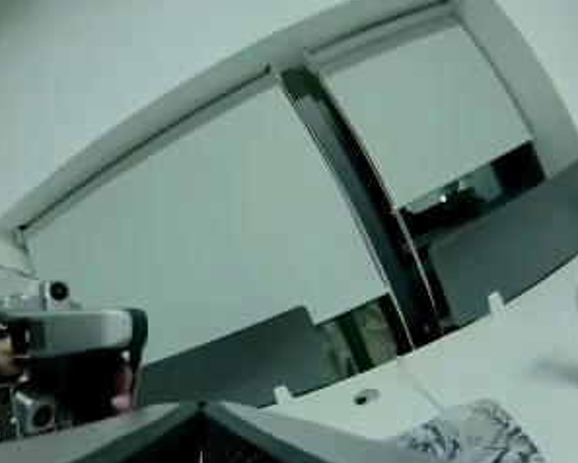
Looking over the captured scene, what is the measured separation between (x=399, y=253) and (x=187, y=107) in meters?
0.908

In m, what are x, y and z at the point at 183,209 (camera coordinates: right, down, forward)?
(-0.359, -0.083, 0.974)

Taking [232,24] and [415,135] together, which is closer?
[232,24]

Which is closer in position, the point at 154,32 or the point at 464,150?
the point at 154,32

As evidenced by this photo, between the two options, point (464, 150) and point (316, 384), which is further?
point (464, 150)

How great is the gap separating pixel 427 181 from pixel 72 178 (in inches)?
51.09

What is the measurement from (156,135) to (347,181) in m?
0.698

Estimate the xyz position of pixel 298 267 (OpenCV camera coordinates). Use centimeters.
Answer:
(3.3, 11.6, 96.8)

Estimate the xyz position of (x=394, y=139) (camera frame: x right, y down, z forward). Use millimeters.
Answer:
(376, -323, 1048)

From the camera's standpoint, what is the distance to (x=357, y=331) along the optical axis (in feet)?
3.584

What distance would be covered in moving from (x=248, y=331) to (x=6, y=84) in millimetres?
1454

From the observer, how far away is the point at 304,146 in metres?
0.990

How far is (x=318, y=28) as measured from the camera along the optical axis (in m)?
0.931

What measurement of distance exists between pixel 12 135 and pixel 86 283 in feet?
2.315

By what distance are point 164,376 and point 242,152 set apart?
77.5 centimetres

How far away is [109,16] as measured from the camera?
33.96 inches

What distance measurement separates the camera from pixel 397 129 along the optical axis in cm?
105.0

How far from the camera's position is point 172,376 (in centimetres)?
77.1

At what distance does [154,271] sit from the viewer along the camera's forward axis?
3.155ft

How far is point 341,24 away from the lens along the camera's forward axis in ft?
3.163

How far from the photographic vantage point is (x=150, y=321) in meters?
0.952
